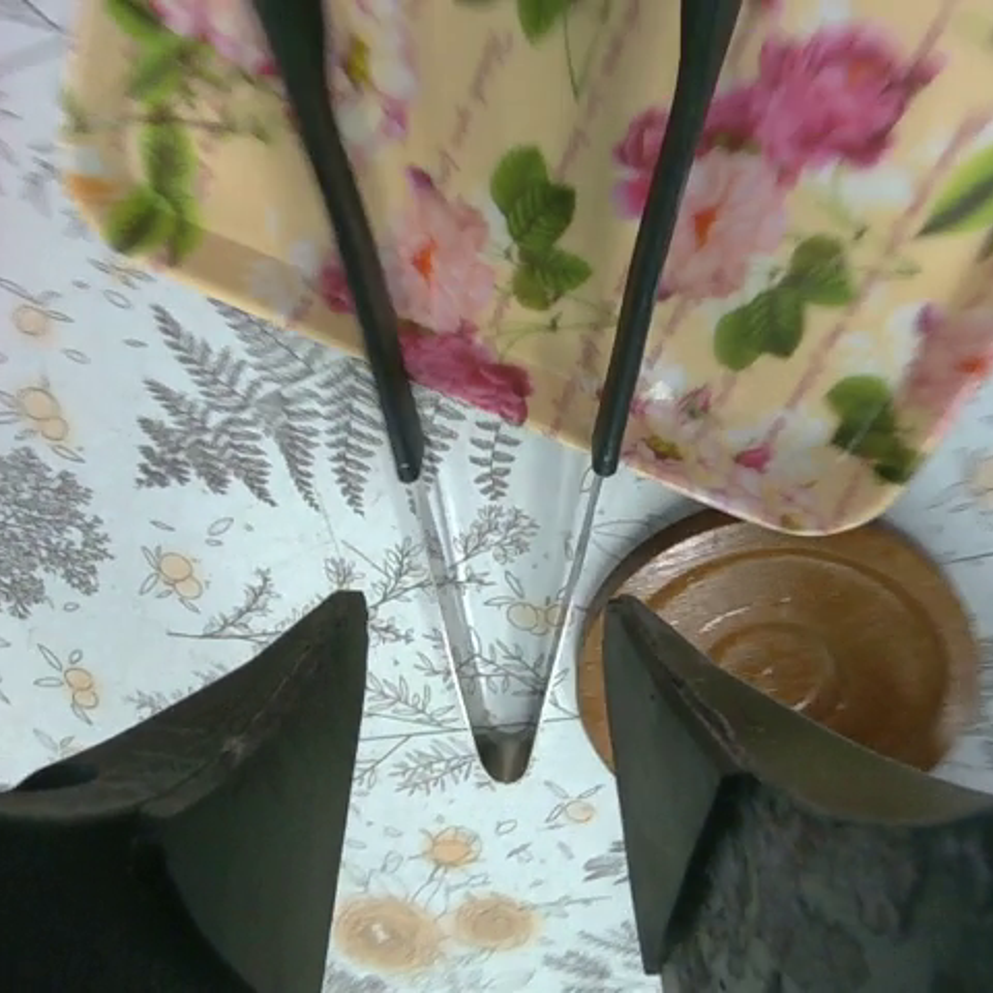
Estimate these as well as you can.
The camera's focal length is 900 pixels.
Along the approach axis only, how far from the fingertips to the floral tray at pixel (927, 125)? approximately 10 centimetres
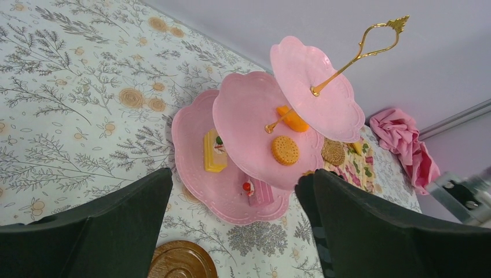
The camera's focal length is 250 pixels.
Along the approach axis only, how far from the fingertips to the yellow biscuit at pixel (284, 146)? approximately 15 centimetres
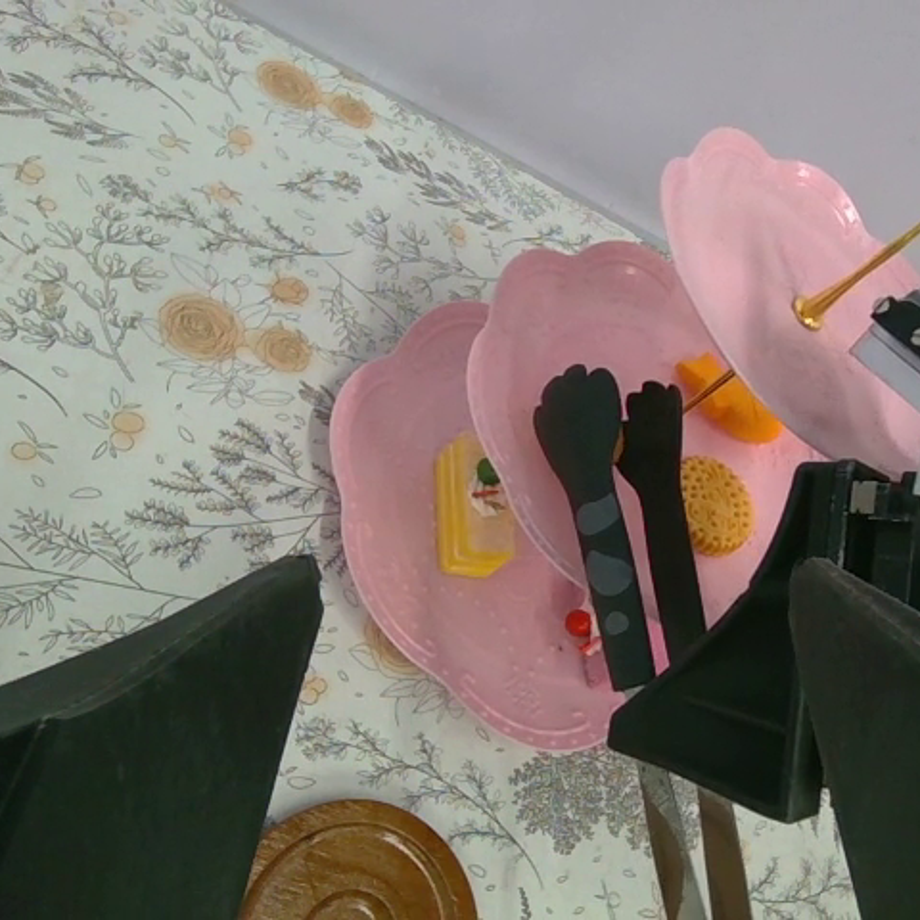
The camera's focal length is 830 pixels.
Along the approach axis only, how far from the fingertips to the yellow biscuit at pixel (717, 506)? approximately 15 centimetres
